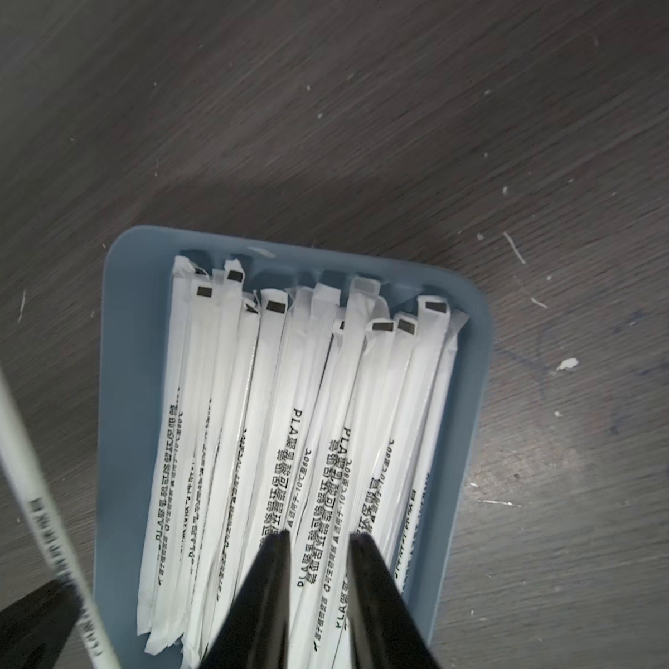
the mid-counter storage box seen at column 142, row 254 lateral side vs the fingertips: left
fingertip approach distance the mid-counter storage box (centimetres): 12.6
